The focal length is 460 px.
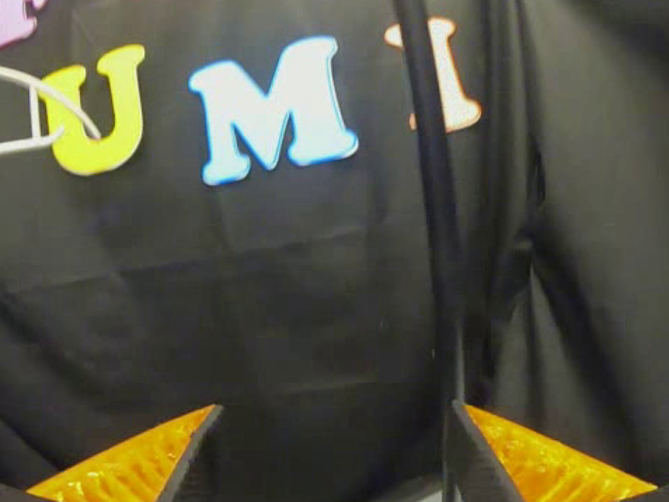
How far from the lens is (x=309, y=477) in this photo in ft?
3.294

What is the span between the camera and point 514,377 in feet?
3.359

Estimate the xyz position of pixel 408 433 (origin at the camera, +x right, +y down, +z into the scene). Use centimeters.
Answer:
(18.6, 52.9, 104.1)

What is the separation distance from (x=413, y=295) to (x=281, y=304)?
0.283 m

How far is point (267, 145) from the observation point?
903 millimetres

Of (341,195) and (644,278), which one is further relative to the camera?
(341,195)

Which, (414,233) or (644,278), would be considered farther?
(414,233)

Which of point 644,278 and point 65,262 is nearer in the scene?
point 644,278

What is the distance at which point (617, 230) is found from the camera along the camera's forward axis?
0.708 meters

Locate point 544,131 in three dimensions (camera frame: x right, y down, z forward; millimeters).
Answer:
(443, -280, 835)

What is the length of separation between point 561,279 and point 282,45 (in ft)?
2.738

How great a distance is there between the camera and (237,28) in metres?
0.872

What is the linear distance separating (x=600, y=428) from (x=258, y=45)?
1.209 metres

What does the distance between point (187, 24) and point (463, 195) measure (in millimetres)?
773

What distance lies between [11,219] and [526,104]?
1264 mm

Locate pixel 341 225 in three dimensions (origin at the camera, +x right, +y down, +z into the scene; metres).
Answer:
(0.015, -0.060, 0.924)

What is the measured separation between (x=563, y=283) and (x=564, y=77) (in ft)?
1.610

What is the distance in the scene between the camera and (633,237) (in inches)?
26.68

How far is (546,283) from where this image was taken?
93.8 cm

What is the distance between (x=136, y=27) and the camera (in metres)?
0.876

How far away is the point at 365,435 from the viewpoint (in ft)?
3.300
